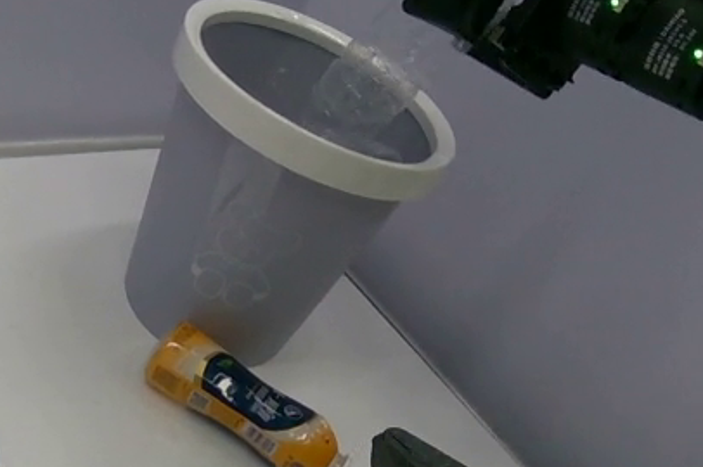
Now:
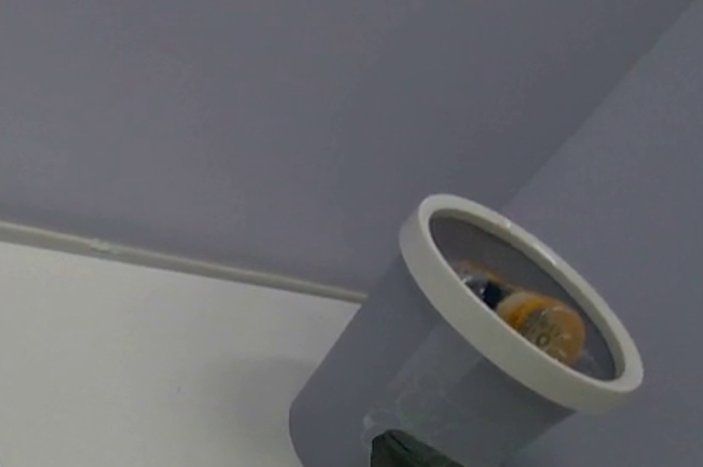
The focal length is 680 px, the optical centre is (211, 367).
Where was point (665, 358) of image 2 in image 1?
[483, 123]
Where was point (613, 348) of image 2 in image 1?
[423, 123]
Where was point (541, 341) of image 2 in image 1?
[348, 137]
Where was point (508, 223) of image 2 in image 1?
[293, 14]
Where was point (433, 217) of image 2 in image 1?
[204, 27]
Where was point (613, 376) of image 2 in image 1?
[428, 153]
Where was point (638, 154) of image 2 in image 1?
out of view
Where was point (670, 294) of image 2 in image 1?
hidden
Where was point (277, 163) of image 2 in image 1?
[33, 4]
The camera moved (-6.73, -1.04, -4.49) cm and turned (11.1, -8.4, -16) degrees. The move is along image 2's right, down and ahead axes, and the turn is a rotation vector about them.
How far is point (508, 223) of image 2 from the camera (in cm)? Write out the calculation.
Same point in image 1: (293, 14)
Lens distortion: small
Without the rotation = (293, 14) rotated by (-11.1, 8.4, 16) degrees = (460, 204)
Parallax in x = 460 − 508 = -48 px
Pixels from centre = 460 − 211 = 249 px
Depth = (focal length × move right − pixels from centre × move ahead) / parallax = (680 × (-6.73) − 249 × (-4.49)) / (-48) = (-4576.4 − (-1118.01)) / (-48) = -3458.39 / (-48) = 72.0 cm
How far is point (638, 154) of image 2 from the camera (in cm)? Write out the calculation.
Same point in image 1: out of view, so can't triangulate
Depth by eye ≈ 84.3 cm
